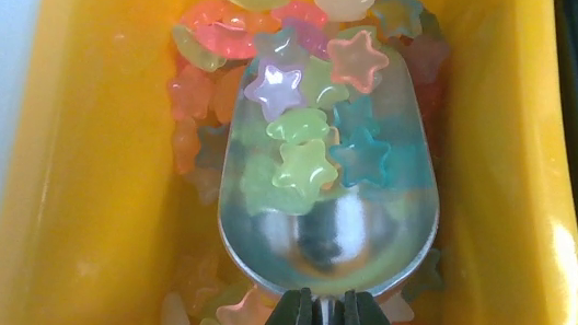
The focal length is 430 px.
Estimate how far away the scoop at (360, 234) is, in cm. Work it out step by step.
Physical size ~ 5.7 cm
Edges: (227, 250), (436, 225)
Size in pixels = sqrt((436 - 227)**2 + (250 - 225)**2) = 210 px
Distance from the camera = focal length * physical size / size in pixels = 430 * 5.7 / 210 = 11.7 cm
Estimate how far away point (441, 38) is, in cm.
14.8
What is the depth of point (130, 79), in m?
0.13
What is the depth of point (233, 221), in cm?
12.1
